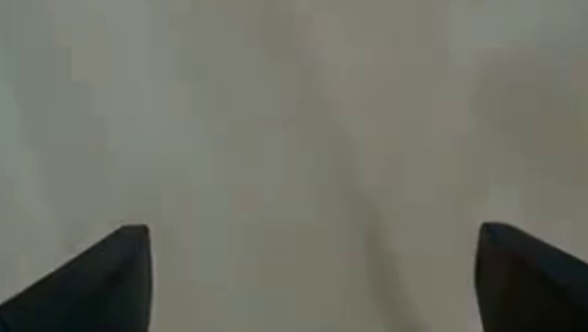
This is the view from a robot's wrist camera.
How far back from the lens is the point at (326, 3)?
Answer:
23.1 cm
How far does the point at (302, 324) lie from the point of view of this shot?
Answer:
22.0 cm
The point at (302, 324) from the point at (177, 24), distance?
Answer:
10.2 cm
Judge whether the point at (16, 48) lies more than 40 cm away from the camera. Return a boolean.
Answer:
false
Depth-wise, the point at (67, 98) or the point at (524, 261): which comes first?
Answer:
the point at (524, 261)
